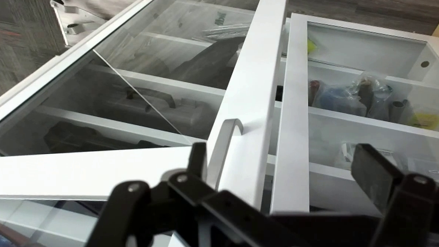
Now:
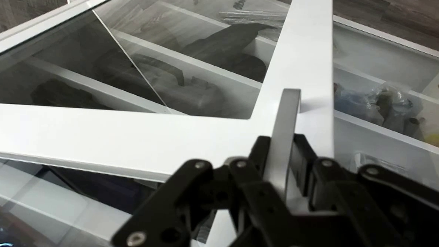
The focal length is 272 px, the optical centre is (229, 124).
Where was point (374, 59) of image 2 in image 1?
[354, 50]
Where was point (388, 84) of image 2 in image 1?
[365, 74]
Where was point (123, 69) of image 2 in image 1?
[120, 101]
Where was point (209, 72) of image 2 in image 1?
[196, 92]
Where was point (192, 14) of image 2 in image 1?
[176, 39]
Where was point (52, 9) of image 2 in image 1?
[54, 52]
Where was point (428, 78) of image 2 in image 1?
[412, 59]
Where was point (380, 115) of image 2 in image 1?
[362, 104]
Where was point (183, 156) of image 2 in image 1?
[154, 178]
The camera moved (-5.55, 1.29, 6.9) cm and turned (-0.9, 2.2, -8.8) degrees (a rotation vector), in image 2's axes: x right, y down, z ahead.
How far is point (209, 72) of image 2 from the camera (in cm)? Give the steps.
Same point in image 1: (196, 92)
Lens distortion: small
Without the rotation = (196, 92) rotated by (0.9, -2.2, 8.8) degrees = (191, 82)
Shift in x = 191 - 209 = -18 px
Pixels from centre = 191 - 229 = -38 px
Depth = (focal length * move right - pixels from centre * move ahead) / shift = (272 * (-5.55) - (-38) * 6.9) / (-18) = (-1509.6 - (-262.2)) / (-18) = -1247.4 / (-18) = 69.3 cm
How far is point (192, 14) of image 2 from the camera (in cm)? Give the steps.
Same point in image 1: (176, 39)
Lens distortion: small
Without the rotation = (176, 39) rotated by (0.9, -2.2, 8.8) degrees = (179, 26)
Shift in x = 179 - 192 = -13 px
Pixels from centre = 179 - 229 = -50 px
Depth = (focal length * move right - pixels from centre * move ahead) / shift = (272 * (-5.55) - (-50) * 6.9) / (-13) = (-1509.6 - (-345)) / (-13) = -1164.6 / (-13) = 89.6 cm
